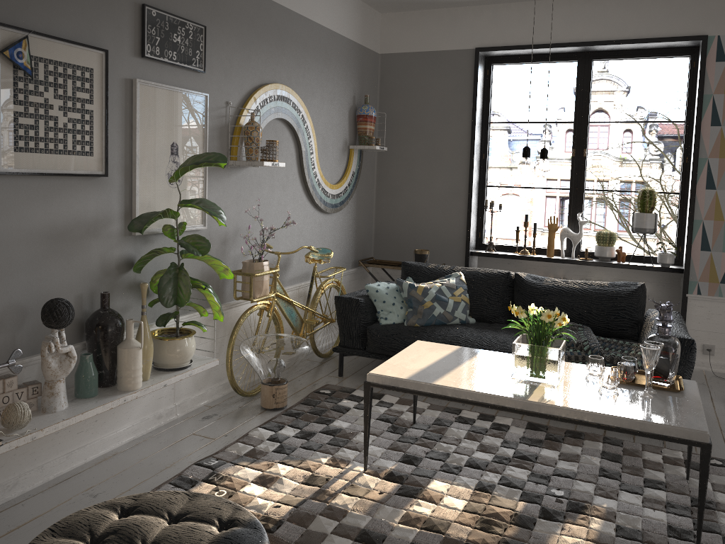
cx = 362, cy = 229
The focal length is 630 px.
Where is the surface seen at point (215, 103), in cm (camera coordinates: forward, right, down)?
(382, -90, -77)

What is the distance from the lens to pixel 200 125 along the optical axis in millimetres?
3671

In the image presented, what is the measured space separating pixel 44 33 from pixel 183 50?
90 cm

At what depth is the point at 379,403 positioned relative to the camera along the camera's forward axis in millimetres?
3951

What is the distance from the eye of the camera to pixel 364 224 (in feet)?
19.6

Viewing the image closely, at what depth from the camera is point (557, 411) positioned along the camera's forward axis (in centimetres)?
262

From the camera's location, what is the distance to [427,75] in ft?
19.1

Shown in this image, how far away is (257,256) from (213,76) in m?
1.25

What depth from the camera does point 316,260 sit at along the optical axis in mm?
4711

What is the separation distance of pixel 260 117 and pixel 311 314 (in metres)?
1.58

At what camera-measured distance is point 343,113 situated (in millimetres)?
5387

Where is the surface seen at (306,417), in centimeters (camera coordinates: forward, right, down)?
(367, -33, 110)

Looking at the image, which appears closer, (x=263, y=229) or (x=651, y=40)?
(x=263, y=229)

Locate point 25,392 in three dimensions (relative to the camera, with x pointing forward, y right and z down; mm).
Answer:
(2628, -1415, 683)

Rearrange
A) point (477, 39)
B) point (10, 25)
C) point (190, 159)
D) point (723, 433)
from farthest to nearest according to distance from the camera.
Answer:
point (477, 39), point (723, 433), point (190, 159), point (10, 25)

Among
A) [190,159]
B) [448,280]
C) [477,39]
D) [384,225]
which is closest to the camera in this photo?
[190,159]

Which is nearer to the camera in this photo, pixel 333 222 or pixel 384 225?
pixel 333 222

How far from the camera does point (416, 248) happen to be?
5.97 metres

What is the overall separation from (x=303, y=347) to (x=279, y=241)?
106cm

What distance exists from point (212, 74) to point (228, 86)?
169 millimetres

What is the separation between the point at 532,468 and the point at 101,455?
215 cm

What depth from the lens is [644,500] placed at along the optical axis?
2.85 metres

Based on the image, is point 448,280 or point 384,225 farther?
point 384,225
